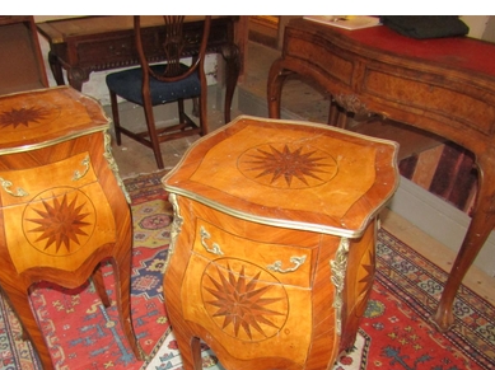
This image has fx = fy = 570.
Q: Range to the wooden chair? Answer in m. Number only.
A: 2.72
Q: For the log: distance between the marquetry side cabinet @ 275,252 and the wooden chair @ 163,82? Answer in m. Number only.
A: 1.81
Q: Along the viewing direction, how far away is the chair seat cushion? Answer in m. Number only.
A: 2.68
Q: distance from the surface at 434,158 to the chair seat cushion @ 157,88? Answer in m. Number only.
A: 1.26
Q: What distance separates the surface at 10,54 from the surface at 326,68? Answer in m. Number only.
A: 1.70
